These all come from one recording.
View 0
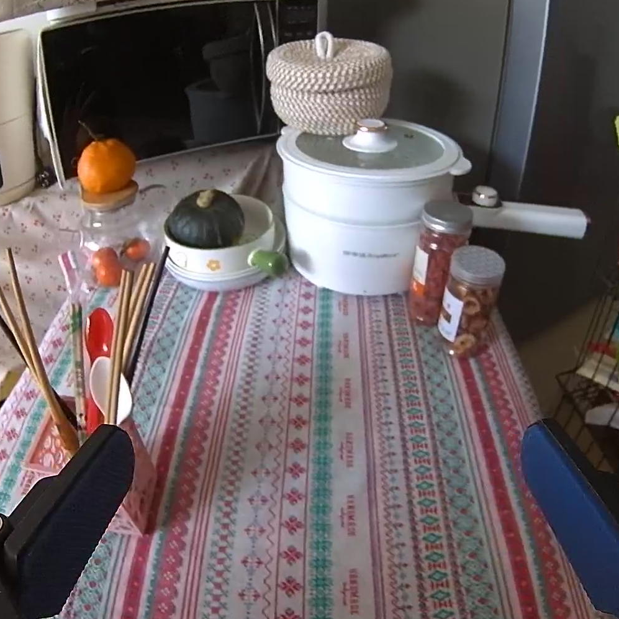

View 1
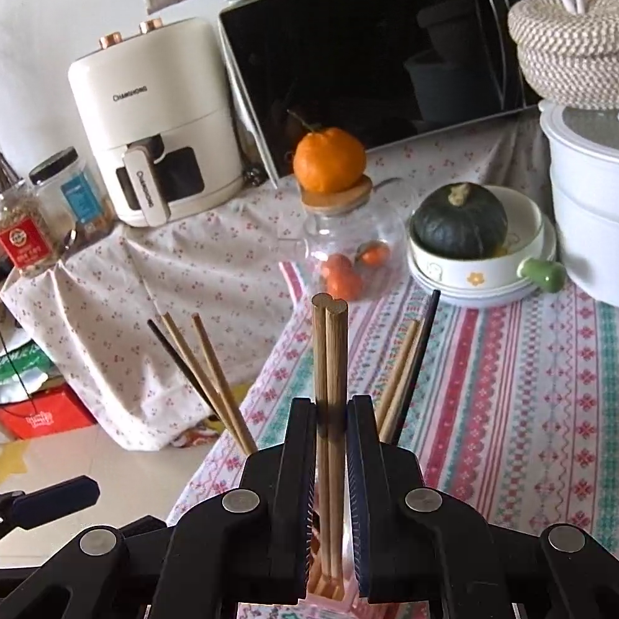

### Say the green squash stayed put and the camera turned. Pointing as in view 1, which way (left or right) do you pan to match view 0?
Right

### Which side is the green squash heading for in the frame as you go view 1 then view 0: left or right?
Left

